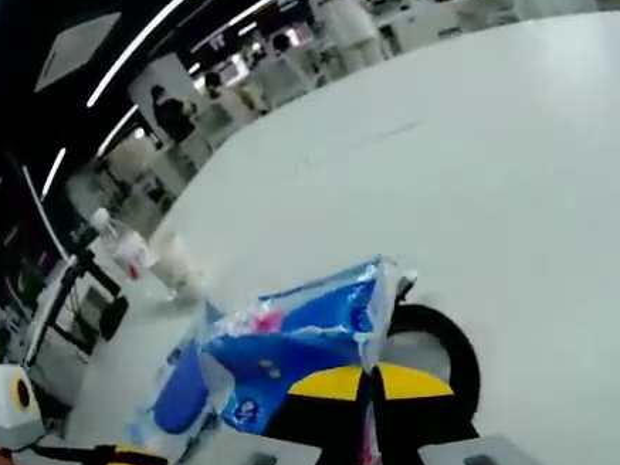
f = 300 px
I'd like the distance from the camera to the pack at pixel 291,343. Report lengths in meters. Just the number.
0.144
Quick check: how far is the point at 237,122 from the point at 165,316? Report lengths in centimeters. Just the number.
253.7
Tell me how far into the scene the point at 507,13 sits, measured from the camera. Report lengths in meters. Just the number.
1.745
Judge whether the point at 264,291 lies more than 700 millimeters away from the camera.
Nope.
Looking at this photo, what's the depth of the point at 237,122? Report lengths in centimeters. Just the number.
262.6
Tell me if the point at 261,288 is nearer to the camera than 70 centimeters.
Yep.
